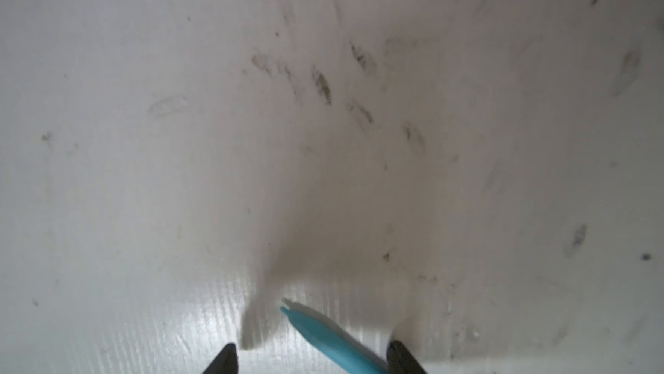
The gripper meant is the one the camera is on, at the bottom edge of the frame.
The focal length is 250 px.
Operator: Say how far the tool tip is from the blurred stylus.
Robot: 1.1 centimeters
